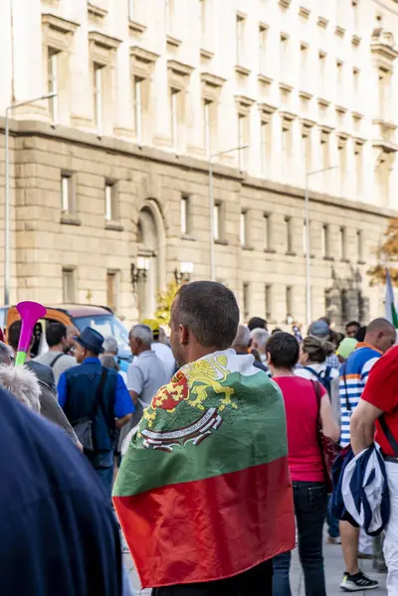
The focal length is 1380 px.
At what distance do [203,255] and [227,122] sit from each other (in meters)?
5.97

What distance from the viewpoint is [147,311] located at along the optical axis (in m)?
44.9

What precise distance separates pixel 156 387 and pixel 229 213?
3847cm

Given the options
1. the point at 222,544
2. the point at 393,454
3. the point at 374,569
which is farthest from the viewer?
the point at 374,569

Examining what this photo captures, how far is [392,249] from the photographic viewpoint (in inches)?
2509

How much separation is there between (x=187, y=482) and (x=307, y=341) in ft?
21.3

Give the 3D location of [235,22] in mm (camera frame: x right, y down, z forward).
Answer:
(1362, -10359, 51719)

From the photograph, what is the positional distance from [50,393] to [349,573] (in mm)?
4100

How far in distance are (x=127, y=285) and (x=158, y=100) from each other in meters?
7.01

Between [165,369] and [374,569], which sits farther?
[165,369]

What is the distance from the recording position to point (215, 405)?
15.1ft

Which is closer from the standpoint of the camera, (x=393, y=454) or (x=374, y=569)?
(x=393, y=454)

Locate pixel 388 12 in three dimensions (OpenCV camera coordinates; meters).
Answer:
(9.47, -14.29, 68.88)

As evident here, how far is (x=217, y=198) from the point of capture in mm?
49375

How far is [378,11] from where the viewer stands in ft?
222

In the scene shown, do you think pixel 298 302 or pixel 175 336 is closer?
pixel 175 336

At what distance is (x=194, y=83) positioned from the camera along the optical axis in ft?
159

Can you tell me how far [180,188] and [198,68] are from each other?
16.7 feet

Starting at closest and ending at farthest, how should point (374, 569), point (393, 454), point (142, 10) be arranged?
point (393, 454) < point (374, 569) < point (142, 10)

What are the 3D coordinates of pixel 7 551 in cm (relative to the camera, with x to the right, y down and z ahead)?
(-23, 30, 164)

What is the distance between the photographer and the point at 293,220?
188ft

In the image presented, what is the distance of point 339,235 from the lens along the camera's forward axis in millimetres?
62594

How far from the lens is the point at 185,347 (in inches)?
188
